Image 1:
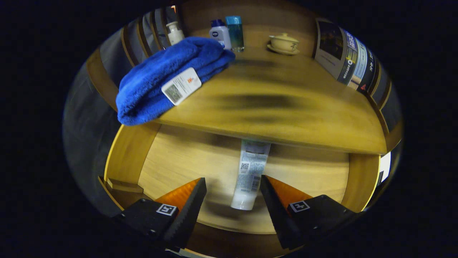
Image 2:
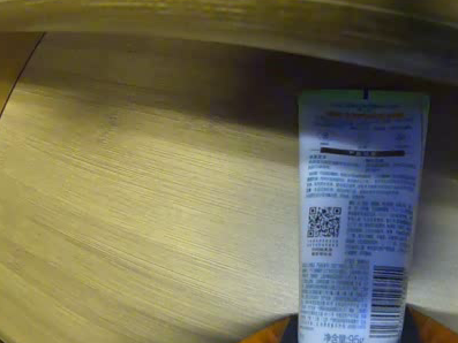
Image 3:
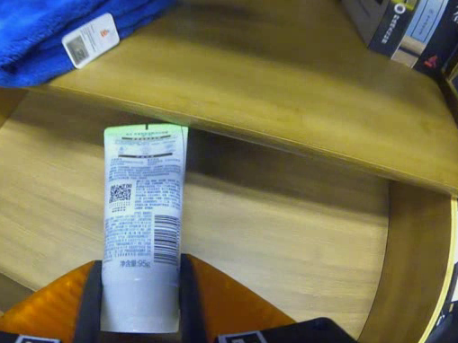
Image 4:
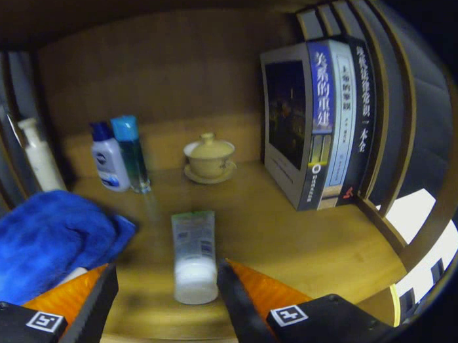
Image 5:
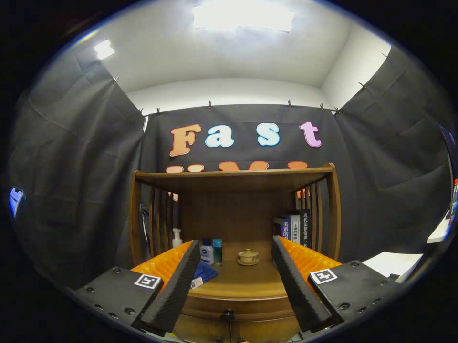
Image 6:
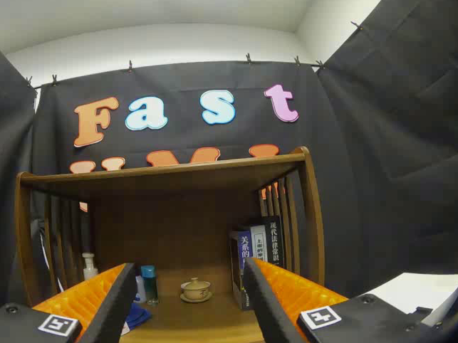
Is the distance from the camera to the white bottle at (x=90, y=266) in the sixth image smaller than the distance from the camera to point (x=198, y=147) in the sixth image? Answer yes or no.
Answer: yes
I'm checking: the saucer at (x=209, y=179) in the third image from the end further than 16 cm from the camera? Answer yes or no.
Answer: yes
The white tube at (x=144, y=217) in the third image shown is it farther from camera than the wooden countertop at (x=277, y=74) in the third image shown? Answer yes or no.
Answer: no
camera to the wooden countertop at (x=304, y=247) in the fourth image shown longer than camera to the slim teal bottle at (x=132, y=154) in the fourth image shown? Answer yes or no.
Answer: no
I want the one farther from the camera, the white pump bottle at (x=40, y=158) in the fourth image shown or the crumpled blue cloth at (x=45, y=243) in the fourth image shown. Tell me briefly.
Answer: The white pump bottle is farther.
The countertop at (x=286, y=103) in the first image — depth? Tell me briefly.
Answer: About 12.2 cm from the camera.
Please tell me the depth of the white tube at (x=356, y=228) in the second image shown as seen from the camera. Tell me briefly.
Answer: It's about 12.6 cm away.
